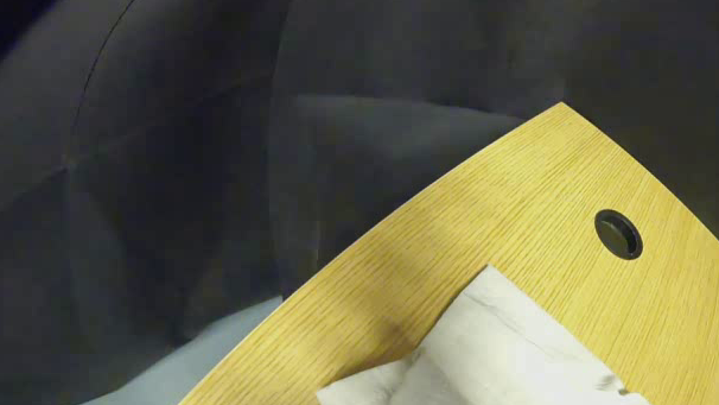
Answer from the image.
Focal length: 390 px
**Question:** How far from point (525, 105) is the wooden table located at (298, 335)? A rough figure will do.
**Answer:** 16 inches

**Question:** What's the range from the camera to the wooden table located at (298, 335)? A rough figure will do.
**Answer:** 8 inches

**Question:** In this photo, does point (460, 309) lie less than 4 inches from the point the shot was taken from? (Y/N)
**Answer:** N

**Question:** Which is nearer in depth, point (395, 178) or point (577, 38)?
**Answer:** point (577, 38)

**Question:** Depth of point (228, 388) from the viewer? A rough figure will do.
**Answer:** 7 inches

